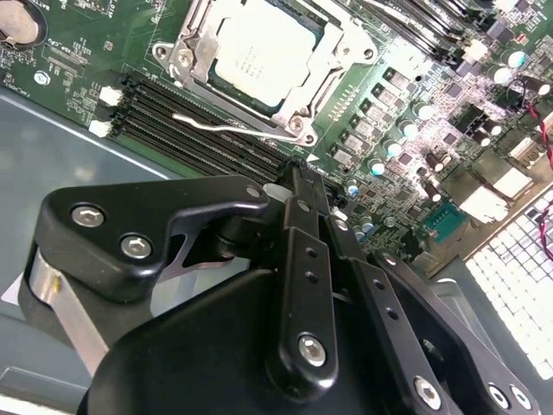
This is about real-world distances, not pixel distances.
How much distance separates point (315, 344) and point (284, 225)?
4.6 centimetres

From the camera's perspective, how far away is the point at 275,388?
0.204ft

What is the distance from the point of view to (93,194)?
8.0cm

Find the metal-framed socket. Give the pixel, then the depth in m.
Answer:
(305,102), 0.190 m

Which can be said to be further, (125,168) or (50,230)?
(125,168)

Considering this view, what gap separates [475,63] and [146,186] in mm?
185

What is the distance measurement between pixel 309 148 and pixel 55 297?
0.535ft

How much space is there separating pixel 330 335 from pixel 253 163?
0.156 metres

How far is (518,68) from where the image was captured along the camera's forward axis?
7.29 inches

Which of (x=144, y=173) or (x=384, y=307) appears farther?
(x=144, y=173)

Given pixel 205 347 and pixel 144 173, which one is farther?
pixel 144 173

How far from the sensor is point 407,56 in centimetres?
18.3

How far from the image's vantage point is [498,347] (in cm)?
17.1

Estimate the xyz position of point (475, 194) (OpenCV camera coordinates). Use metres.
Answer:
(0.114, -0.006, 0.194)

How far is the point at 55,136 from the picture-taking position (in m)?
0.190

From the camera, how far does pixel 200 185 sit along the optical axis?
4.11 inches

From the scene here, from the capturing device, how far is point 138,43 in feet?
0.590

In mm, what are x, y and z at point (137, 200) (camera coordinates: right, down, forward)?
(-35, -1, 86)
